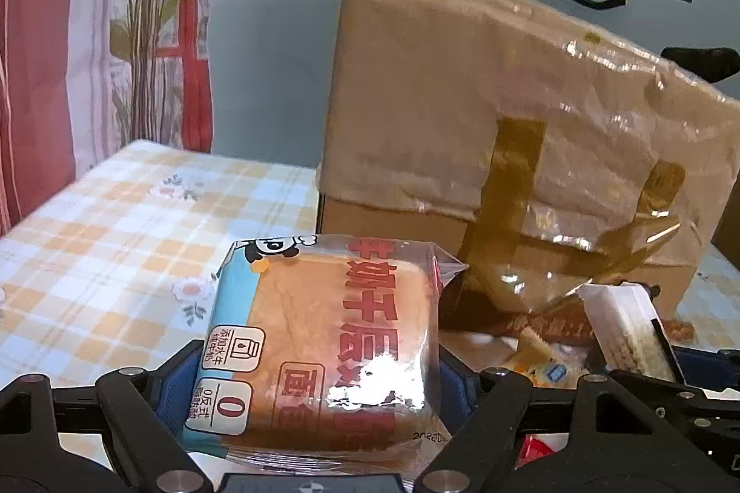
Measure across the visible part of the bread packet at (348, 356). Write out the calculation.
Actual size ≈ 6.9 cm
Edges: (206, 338), (438, 368)
Size in pixels = sqrt((438 - 206)^2 + (368 - 338)^2) = 234 px
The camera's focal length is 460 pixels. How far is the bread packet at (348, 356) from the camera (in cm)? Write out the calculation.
Depth = focal length * actual size / size in pixels = 460 * 6.9 / 234 = 13.6 cm
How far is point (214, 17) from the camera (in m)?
1.001
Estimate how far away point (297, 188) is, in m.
0.497
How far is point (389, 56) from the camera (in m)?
0.225
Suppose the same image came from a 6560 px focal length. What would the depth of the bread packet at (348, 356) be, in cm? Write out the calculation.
Depth = focal length * actual size / size in pixels = 6560 * 6.9 / 234 = 193.4 cm
